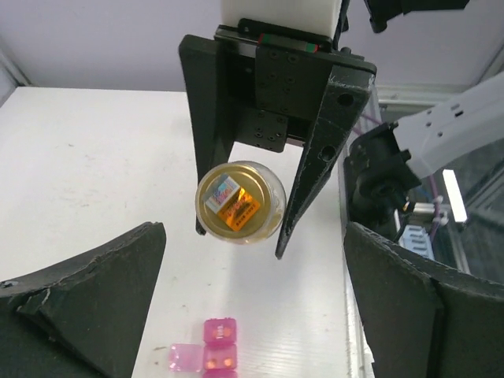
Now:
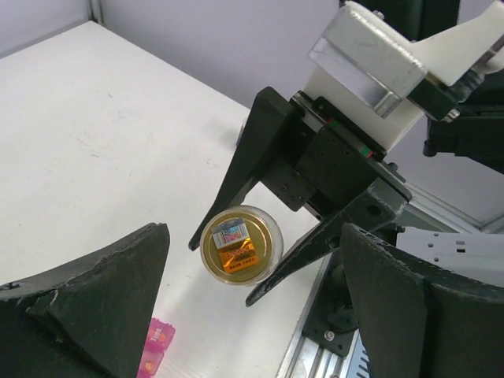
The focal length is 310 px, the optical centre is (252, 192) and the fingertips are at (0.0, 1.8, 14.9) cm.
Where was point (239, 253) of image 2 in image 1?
[239, 207]
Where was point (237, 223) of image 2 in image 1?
[222, 179]
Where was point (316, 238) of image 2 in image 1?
[308, 159]
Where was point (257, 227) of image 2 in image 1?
[244, 173]
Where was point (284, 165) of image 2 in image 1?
[248, 111]
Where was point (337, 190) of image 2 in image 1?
[305, 104]
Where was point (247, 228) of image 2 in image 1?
[234, 179]
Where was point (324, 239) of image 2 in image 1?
[316, 156]
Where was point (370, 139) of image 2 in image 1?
[308, 34]
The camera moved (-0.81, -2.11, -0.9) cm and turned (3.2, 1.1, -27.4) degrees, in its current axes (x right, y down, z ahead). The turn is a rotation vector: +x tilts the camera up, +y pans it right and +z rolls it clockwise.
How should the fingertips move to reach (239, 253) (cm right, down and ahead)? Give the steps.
Match in image 1: (239, 207)
Lens distortion: small
Corrected for the turn = (239, 207) rotated by (-3.2, -1.1, 27.4) degrees = (224, 215)
Shift in y = 215 - 253 = -38 px
Pixels from centre = 215 - 192 = 23 px
Depth = (focal length * move down - pixels from centre * move ahead) / shift = (310 * (-2.11) - 23 * (-0.9)) / (-38) = (-654.1 - (-20.7)) / (-38) = -633.4 / (-38) = 16.7 cm
Right of the camera = (x - centre x) * depth / focal length = (239 - 252) * 16.7 / 310 = -0.7 cm
Down from the camera = (y - centre y) * depth / focal length = (253 - 192) * 16.7 / 310 = 3.3 cm
Offset = (right, down, depth) - fingertips = (-0.7, 3.3, 16.7) - (0.0, 1.8, 14.9) = (-0.7, 1.5, 1.8) cm
If I closed now, would that point be between the fingertips? no
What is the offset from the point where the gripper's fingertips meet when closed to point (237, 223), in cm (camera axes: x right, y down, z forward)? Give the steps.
Match in image 1: (222, 179)
Lens distortion: small
Corrected for the turn = (222, 179) rotated by (-3.2, -1.1, 27.4) degrees = (222, 182)
Shift in y = 182 - 223 = -41 px
Pixels from centre = 182 - 192 = -10 px
Depth = (focal length * move down - pixels from centre * move ahead) / shift = (310 * (-2.11) - (-10) * (-0.9)) / (-41) = (-654.1 - 9) / (-41) = -663.1 / (-41) = 16.2 cm
Right of the camera = (x - centre x) * depth / focal length = (237 - 252) * 16.2 / 310 = -0.8 cm
Down from the camera = (y - centre y) * depth / focal length = (223 - 192) * 16.2 / 310 = 1.6 cm
Offset = (right, down, depth) - fingertips = (-0.8, 1.6, 16.2) - (0.0, 1.8, 14.9) = (-0.8, -0.2, 1.3) cm
If I closed now, would that point be between the fingertips? maybe
